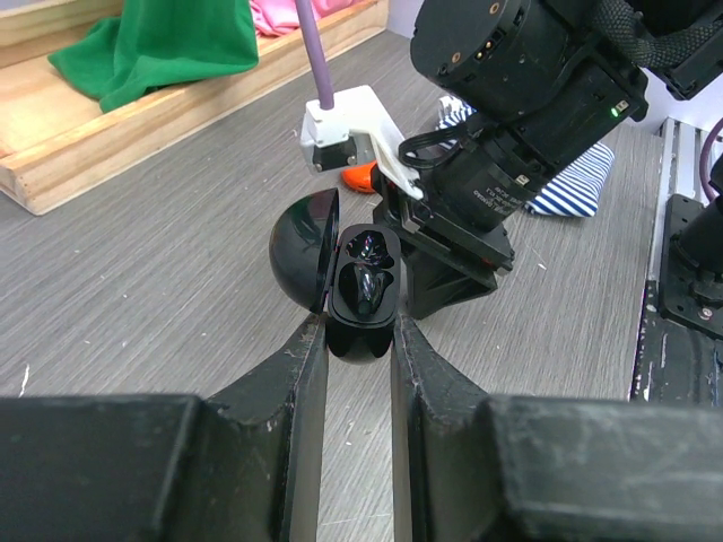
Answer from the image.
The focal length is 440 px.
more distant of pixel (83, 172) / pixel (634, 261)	pixel (634, 261)
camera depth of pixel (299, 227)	12.4 centimetres
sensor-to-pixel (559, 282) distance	40.9 centimetres
